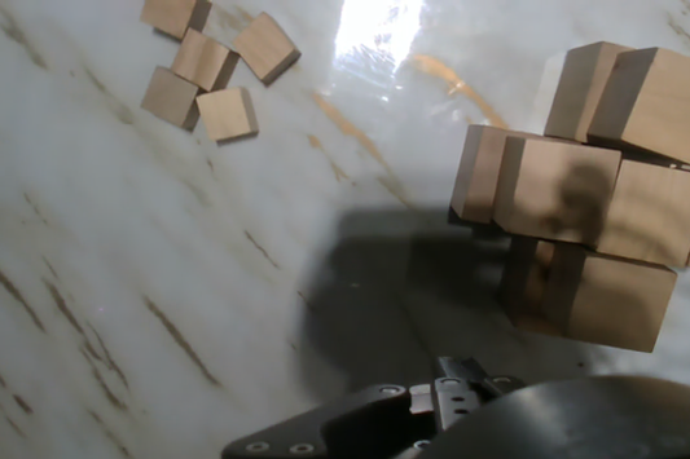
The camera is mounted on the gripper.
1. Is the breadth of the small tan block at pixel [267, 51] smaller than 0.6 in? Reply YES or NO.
NO.
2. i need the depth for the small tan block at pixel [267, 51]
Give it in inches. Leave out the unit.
14.7
